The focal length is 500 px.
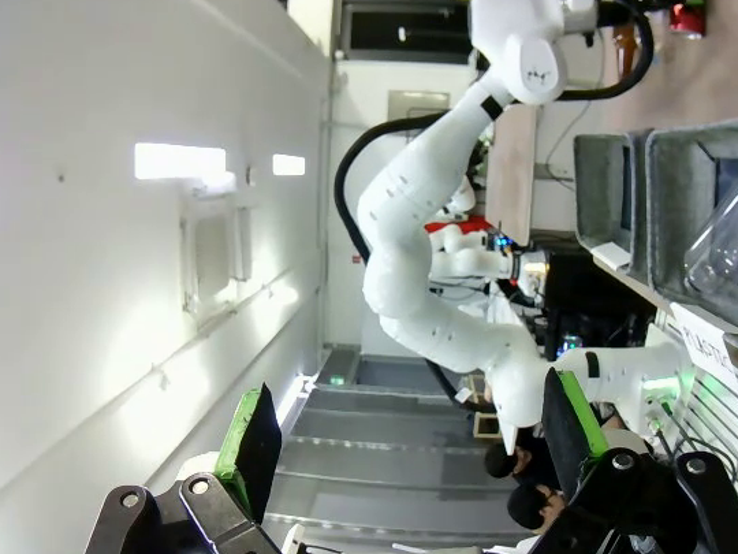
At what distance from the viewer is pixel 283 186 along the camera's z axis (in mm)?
4265

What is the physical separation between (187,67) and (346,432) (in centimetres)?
333.4

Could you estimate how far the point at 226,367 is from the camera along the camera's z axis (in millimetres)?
3275

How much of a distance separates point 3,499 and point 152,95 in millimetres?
1952

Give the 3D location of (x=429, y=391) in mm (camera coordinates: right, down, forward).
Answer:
(634, 1210, 5135)

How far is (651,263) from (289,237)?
13.213ft

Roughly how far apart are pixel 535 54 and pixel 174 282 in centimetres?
244.7

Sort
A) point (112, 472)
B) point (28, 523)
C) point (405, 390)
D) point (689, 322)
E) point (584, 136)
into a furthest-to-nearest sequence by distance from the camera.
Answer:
point (405, 390)
point (112, 472)
point (28, 523)
point (584, 136)
point (689, 322)

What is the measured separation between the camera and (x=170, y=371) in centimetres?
257.2

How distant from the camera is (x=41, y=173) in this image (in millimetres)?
1553

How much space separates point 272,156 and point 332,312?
7.106 feet

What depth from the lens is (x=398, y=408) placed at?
4853 millimetres

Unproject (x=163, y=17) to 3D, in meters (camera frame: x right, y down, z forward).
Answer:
(-1.080, -1.336, 2.193)

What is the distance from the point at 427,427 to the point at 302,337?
1.50 meters

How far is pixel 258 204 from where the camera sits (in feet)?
12.35

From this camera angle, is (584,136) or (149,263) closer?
(584,136)

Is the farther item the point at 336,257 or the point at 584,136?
the point at 336,257

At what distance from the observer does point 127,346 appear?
2.19 meters

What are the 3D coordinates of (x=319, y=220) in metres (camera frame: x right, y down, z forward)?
(-0.538, -0.601, 5.330)

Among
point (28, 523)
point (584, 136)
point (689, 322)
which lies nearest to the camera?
point (689, 322)

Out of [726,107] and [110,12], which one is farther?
[110,12]

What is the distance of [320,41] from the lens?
4.85 m

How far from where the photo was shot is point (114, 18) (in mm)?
1810
